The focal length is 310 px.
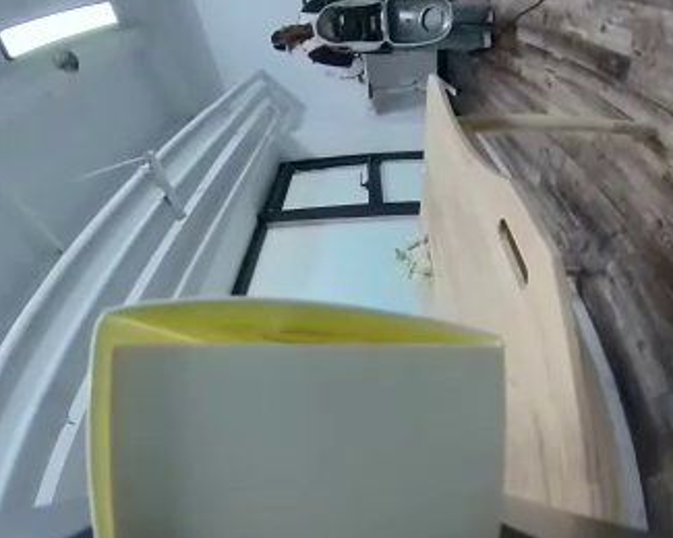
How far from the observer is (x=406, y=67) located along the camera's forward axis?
2871mm

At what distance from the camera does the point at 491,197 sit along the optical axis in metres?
0.467

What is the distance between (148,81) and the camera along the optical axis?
2.974 meters

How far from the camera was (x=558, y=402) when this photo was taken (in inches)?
10.43

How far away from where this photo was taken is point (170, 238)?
1596 millimetres

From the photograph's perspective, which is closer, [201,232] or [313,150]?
[201,232]

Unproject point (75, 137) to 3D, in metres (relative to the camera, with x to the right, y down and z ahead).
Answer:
(-2.090, -1.178, 2.038)

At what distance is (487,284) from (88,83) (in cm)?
338.9

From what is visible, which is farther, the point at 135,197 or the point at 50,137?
the point at 50,137

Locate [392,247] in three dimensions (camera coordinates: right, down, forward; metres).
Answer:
(0.360, -0.142, 2.033)

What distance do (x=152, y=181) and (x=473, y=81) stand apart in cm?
257.2

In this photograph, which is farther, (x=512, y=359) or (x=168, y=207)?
(x=168, y=207)

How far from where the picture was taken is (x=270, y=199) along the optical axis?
8.329ft

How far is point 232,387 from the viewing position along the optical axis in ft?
0.172

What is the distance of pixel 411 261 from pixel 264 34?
323.0 centimetres

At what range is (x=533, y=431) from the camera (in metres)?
0.302

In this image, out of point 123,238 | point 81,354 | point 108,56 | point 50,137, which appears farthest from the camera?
point 108,56

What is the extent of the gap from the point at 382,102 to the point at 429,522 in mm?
3583

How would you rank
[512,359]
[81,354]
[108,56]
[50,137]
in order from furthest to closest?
[108,56]
[50,137]
[81,354]
[512,359]

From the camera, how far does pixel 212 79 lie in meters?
3.222

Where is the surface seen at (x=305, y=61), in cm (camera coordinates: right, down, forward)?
(-28.1, -221.4, 308.9)

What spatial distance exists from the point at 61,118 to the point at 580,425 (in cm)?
321.2

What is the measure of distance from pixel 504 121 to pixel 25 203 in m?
2.636
